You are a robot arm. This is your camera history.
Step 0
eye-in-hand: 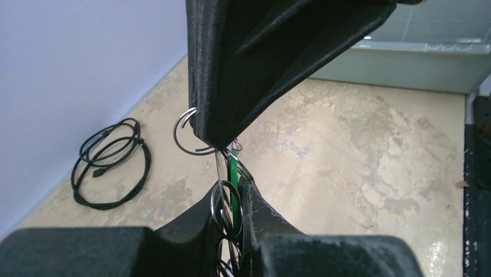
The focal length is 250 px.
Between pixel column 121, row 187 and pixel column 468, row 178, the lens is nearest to pixel column 468, row 178.
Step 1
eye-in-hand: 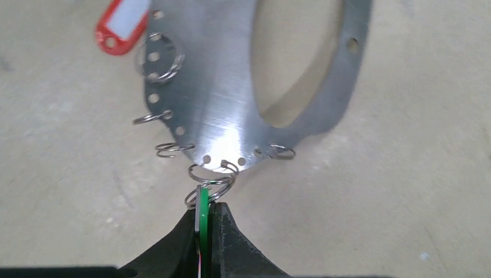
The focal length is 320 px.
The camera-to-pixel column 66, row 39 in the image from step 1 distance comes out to 0.179 meters.
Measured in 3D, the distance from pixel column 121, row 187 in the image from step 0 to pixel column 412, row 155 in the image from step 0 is 0.542 meters.
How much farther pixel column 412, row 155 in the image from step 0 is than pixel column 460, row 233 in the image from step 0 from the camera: 0.084 meters.
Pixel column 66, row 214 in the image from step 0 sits 0.480 meters from the camera.
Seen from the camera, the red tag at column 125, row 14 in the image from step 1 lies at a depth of 0.180 meters.
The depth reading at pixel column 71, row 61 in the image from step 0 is 0.535 meters.
